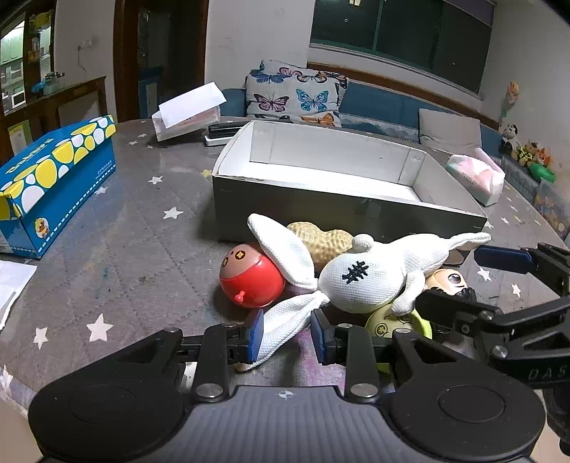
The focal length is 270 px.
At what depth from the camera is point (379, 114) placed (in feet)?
5.682

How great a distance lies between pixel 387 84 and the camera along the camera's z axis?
1.889m

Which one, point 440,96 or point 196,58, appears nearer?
point 196,58

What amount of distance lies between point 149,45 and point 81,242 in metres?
4.026

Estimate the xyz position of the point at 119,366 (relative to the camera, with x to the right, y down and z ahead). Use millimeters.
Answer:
(-50, 35, 62)

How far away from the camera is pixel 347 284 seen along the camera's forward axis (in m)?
0.171

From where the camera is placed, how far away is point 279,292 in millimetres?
187

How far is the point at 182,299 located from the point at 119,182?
0.838 ft

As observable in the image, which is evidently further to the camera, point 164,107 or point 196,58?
point 196,58

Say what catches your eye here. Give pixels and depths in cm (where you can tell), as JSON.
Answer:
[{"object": "yellow-green toy", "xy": [388, 324]}, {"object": "butterfly pillow", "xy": [296, 94], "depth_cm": 146.9}, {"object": "white paper-topped box", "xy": [185, 114], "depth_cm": 40.8}, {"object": "red round toy", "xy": [251, 281], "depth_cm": 17.5}, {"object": "peanut-shaped toy", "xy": [321, 239], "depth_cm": 21.4}, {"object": "white plush rabbit", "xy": [363, 281], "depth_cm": 16.8}]

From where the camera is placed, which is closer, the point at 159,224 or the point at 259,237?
the point at 259,237

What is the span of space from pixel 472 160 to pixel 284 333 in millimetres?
520

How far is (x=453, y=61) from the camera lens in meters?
1.902

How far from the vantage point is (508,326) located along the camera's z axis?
0.273ft

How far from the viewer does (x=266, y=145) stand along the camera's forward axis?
375mm

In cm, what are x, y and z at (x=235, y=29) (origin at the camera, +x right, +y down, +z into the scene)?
(-38.9, -166.9, 144.1)

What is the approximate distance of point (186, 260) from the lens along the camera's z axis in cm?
23.6

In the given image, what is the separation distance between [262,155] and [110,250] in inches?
10.13
